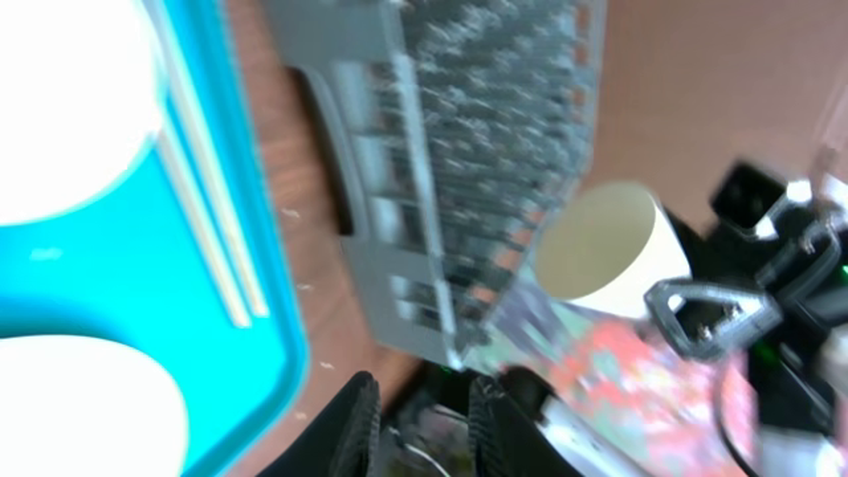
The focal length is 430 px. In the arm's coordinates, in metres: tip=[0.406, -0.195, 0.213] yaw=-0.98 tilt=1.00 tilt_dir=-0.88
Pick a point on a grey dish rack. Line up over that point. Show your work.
Grey dish rack: pixel (452, 81)
Where the gripper would land: (44, 214)
Gap right in the picture ≈ 0.356 m
Gap up in the picture ≈ 0.056 m
Picture right, in the arm's axes = (cos(yaw), sin(yaw)) = (cos(-0.98), sin(-0.98)) = (0.557, -0.830)
Picture up, in the arm's axes = (-sin(yaw), cos(yaw)) = (0.830, 0.557)
Move = gap right * picture right + gap up * picture up = 0.356 * (0.557, -0.830) + 0.056 * (0.830, 0.557) = (0.245, -0.264) m
Goal = tip + move = (0.406, -0.195) + (0.245, -0.264) = (0.651, -0.459) m
Distance to move = sqrt(0.245^2 + (-0.264)^2) = 0.360 m
Lined up before moving (within 0.02 m)? 0.360 >= 0.02, so no
